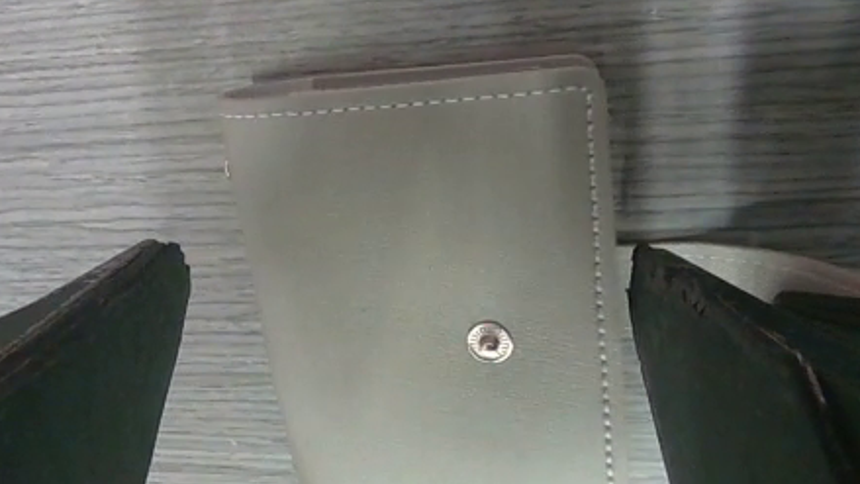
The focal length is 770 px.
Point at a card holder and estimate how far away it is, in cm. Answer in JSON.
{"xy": [428, 208], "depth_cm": 14.5}
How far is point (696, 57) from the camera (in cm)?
14.8
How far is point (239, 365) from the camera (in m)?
0.188
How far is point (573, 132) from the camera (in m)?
0.137
